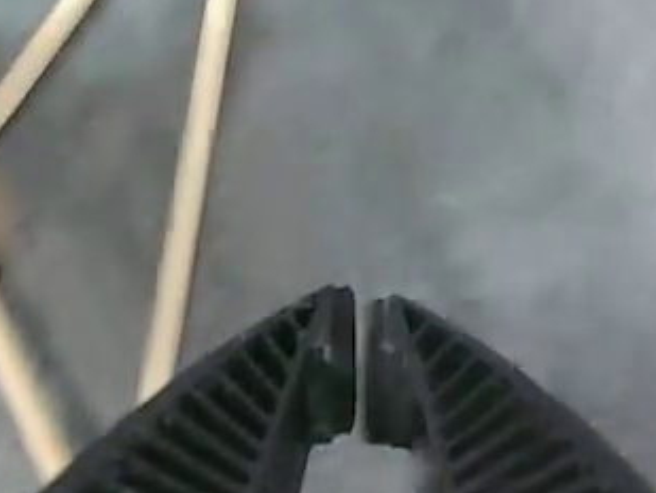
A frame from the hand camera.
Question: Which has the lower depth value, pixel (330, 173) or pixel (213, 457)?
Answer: Pixel (213, 457).

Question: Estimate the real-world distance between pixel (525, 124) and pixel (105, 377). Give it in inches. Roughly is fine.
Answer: Approximately 4 in.

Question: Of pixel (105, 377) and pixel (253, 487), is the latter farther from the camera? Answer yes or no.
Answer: No.

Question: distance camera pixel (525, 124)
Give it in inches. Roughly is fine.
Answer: Approximately 8 in.

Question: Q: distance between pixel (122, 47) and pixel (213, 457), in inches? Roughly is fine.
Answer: Approximately 5 in.

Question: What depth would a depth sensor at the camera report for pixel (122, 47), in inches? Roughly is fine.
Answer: Approximately 8 in.

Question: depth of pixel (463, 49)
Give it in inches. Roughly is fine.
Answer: Approximately 8 in.

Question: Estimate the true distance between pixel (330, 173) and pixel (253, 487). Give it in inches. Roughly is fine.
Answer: Approximately 5 in.

